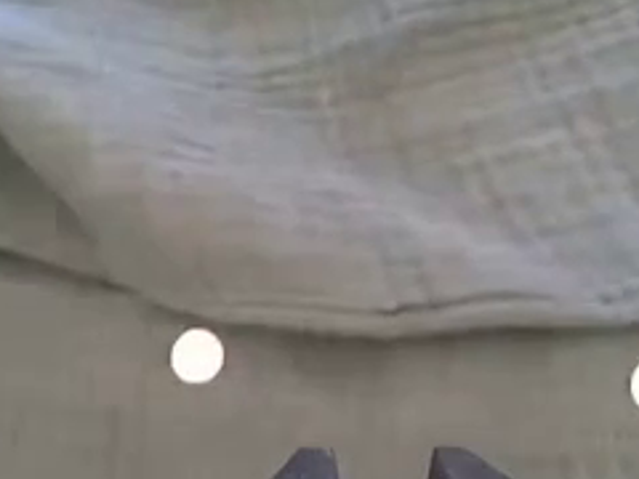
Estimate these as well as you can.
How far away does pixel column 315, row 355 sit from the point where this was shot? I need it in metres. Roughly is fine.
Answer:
Estimated at 0.19 metres.
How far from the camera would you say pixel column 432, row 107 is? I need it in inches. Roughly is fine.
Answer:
Depth: 8 inches.
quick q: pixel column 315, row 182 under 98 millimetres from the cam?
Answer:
No.
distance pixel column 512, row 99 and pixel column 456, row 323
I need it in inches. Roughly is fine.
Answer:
Just about 2 inches.
